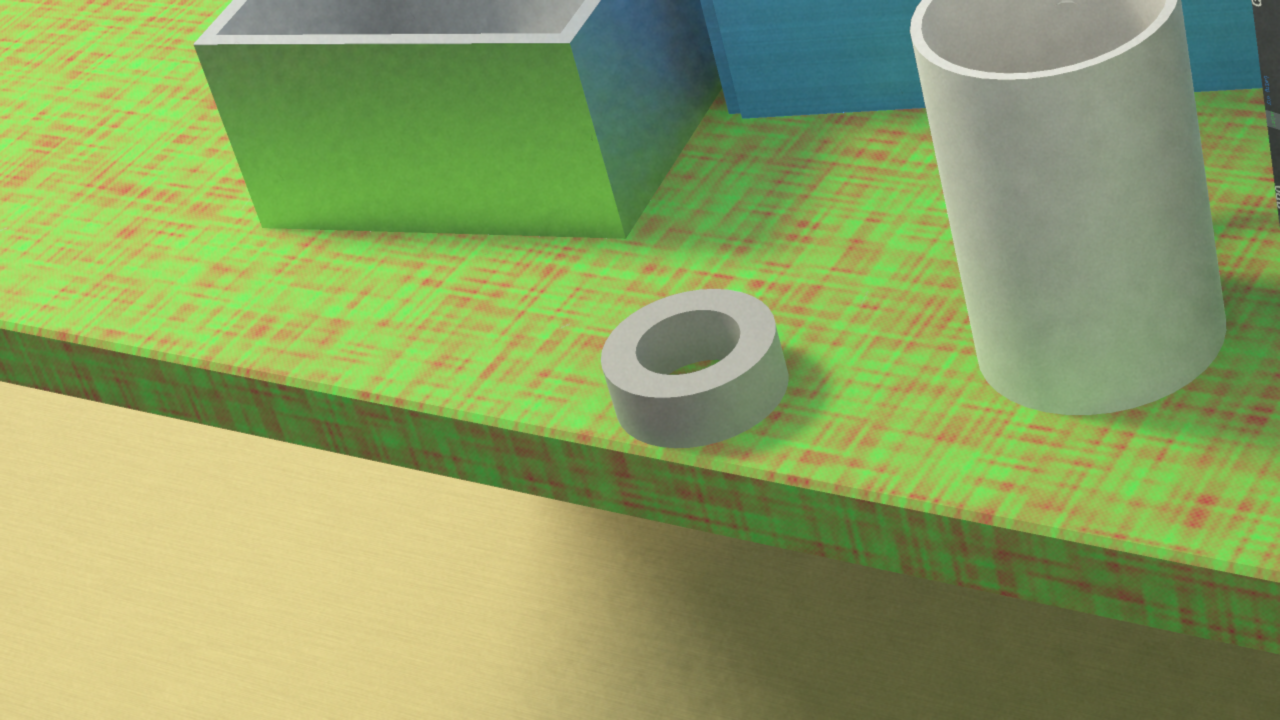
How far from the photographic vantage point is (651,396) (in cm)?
81.4

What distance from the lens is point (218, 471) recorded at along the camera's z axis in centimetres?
210.7

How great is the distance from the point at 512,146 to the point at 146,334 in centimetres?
14.2

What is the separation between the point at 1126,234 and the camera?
756 millimetres

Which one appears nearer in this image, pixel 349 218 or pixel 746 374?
pixel 746 374

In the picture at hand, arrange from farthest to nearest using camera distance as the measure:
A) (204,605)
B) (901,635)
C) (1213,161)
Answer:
(204,605), (901,635), (1213,161)

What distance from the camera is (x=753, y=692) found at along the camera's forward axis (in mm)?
1771

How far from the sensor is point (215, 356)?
0.92m

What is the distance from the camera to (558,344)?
2.892ft

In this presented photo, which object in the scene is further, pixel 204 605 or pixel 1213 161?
pixel 204 605

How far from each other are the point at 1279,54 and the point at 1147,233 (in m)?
0.06

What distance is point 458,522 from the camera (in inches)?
78.19

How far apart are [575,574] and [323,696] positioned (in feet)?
0.62

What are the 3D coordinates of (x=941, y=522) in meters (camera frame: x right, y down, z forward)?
(0.084, 0.045, 0.775)

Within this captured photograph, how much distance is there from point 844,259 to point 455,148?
13.8 centimetres

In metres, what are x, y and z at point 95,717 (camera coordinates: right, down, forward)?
(-0.371, 0.243, 1.906)

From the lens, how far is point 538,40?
88.5 cm
